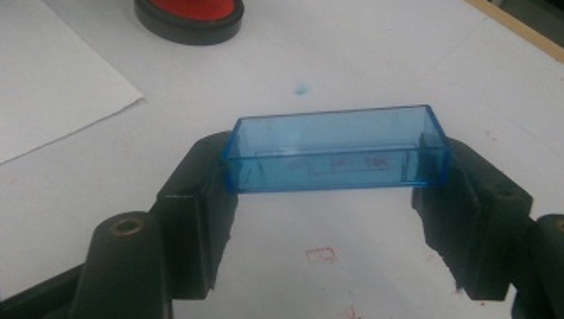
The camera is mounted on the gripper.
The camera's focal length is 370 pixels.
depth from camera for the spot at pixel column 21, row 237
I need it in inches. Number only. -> 5.5
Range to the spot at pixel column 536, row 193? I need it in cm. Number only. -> 22.4
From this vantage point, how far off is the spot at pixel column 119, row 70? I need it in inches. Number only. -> 7.8
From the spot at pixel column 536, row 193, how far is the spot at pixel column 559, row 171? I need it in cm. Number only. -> 3.9
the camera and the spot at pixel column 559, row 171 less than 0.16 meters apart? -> No
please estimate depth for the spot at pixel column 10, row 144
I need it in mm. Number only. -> 159
